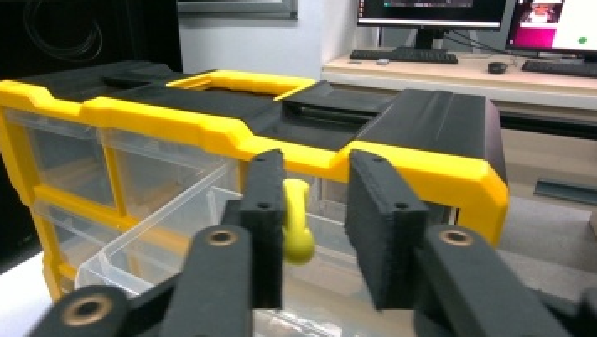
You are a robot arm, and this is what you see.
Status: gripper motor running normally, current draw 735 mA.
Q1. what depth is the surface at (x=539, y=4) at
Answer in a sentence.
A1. Relative to the camera, the surface at (x=539, y=4) sits at a depth of 1.38 m.

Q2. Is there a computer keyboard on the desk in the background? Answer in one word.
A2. Yes

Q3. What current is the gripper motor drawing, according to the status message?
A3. The gripper motor is drawing 735 mA.

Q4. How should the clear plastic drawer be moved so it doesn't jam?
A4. Slide it slowly and straight.

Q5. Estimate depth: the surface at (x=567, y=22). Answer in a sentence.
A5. The depth at the surface at (x=567, y=22) is 1.35 m.

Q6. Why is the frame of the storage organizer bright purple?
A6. It's yellow, not purple.

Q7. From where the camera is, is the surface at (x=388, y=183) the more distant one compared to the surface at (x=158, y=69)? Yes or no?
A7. no

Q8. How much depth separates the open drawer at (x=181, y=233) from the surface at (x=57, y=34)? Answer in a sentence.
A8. With the open drawer at (x=181, y=233) set to zero depth, the surface at (x=57, y=34) sits at 1.08 m.

